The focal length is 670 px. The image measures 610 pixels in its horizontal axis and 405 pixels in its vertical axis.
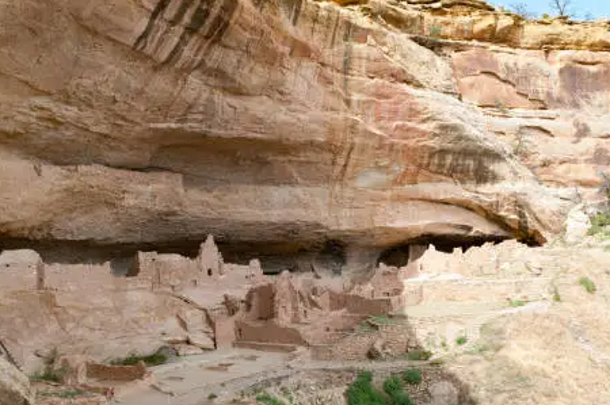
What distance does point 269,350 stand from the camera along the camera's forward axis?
14.5m

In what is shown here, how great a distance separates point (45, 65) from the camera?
11.5m

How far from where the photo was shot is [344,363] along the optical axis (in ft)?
44.6

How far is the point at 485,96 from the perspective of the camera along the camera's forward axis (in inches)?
969

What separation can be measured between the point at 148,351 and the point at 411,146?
9837 mm

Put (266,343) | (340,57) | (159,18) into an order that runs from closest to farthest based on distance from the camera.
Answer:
(159,18), (266,343), (340,57)

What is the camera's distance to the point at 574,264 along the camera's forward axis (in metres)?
18.0

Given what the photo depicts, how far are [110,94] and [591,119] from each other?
1926 centimetres

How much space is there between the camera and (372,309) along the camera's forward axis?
1606 cm

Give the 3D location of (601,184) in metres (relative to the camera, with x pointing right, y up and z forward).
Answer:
(10.63, 0.64, 24.55)

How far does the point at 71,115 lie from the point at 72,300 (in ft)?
12.0

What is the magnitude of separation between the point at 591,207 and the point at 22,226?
17689 mm

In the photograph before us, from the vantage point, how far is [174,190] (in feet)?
52.9

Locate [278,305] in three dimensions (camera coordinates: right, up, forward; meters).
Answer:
(-0.61, -2.36, 15.30)

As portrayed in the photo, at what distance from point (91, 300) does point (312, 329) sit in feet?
15.8

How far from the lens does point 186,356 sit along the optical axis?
46.2ft

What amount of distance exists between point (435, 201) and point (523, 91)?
23.1ft

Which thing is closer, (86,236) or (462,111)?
(86,236)

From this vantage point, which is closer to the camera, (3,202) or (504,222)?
(3,202)

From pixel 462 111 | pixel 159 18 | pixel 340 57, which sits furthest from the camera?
pixel 462 111

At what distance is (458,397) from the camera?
12.8 m

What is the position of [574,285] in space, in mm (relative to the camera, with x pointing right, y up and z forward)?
(6657, -2046, 16931)

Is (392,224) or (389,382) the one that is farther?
(392,224)
